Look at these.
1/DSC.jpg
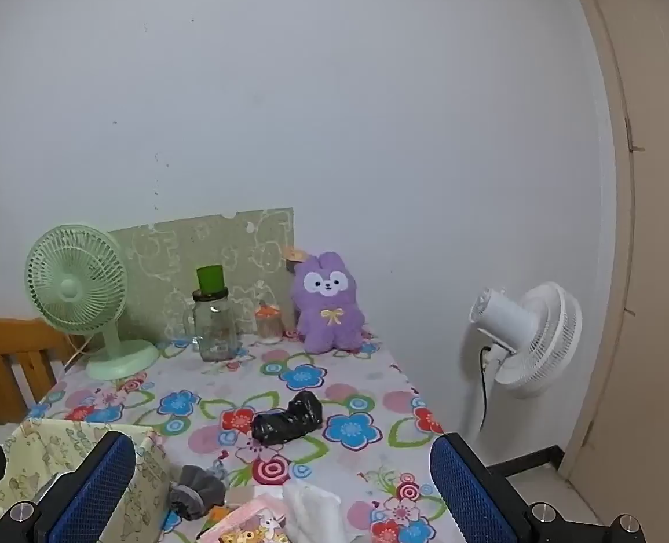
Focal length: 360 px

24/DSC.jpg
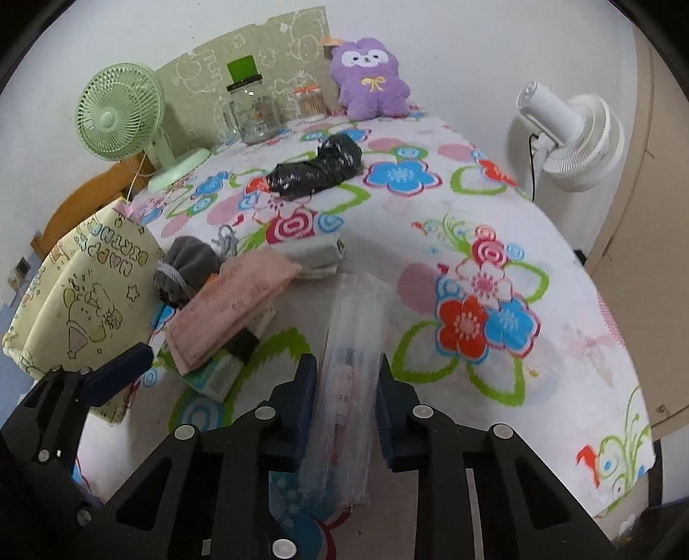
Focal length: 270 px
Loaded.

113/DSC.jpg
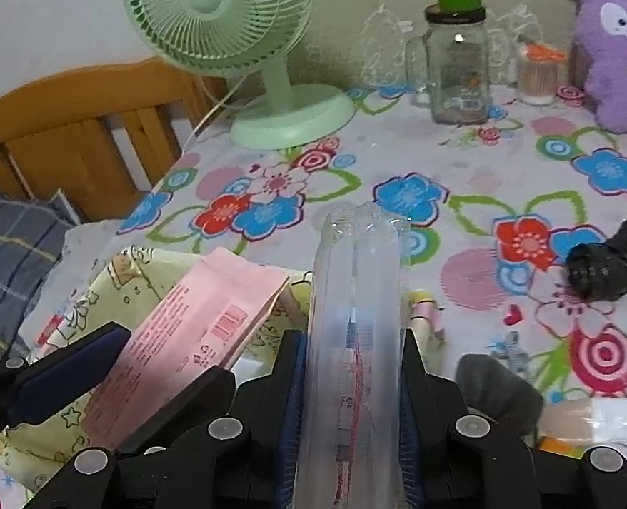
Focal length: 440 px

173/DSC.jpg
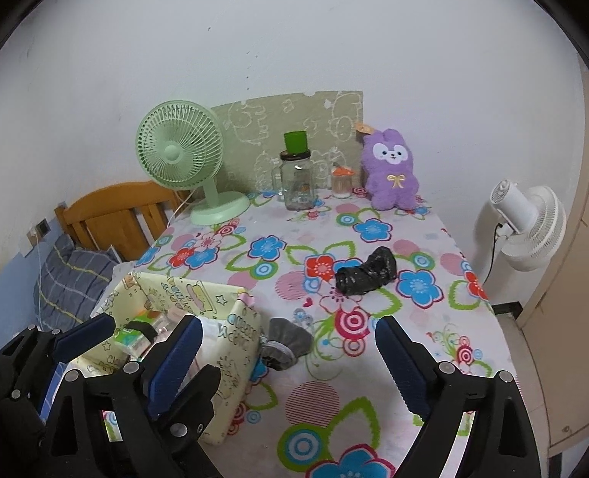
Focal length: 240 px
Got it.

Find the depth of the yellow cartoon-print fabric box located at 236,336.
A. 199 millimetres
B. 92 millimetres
A. 199 millimetres
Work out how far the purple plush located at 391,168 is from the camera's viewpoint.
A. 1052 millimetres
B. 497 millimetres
B. 497 millimetres
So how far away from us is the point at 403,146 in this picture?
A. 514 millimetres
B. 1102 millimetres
A. 514 millimetres
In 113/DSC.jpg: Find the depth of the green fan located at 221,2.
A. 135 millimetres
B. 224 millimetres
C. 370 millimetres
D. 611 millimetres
C. 370 millimetres
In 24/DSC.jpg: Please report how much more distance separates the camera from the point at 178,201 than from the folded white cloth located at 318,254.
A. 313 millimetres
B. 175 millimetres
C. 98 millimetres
B. 175 millimetres
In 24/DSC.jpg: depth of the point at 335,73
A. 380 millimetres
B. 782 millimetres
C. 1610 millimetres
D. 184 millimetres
A. 380 millimetres
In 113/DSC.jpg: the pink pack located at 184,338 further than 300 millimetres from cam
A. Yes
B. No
B. No
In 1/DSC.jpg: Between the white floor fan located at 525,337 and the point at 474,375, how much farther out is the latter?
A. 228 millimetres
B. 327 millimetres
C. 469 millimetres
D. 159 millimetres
A. 228 millimetres
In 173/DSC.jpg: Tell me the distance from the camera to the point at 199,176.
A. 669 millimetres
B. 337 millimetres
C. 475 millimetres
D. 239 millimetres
C. 475 millimetres
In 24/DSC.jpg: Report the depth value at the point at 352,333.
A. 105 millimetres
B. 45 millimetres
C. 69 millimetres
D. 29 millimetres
A. 105 millimetres
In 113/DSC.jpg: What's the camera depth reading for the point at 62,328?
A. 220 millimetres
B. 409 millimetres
A. 220 millimetres
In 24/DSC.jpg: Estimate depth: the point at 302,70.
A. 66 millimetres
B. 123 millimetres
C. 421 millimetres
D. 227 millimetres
C. 421 millimetres
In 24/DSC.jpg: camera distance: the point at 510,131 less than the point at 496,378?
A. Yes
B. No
B. No
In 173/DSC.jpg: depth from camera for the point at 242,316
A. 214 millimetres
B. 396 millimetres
A. 214 millimetres
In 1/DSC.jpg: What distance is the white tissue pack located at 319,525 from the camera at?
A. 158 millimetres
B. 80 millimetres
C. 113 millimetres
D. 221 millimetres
D. 221 millimetres
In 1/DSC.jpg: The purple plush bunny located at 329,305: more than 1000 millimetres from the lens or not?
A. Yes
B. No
B. No
